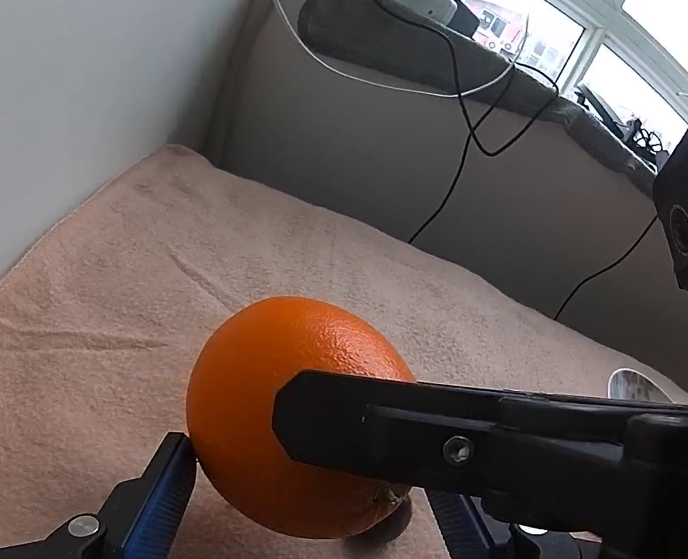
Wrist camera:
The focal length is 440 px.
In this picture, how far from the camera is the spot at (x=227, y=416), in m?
Approx. 0.094 metres
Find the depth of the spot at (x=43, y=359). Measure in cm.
Approx. 14.5 centimetres
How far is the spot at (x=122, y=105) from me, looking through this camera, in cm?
Approx. 22.5 centimetres
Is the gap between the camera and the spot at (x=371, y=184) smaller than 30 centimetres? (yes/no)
No
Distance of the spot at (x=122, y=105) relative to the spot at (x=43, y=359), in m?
Approx. 0.160 metres
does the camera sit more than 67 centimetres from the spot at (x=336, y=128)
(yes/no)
No
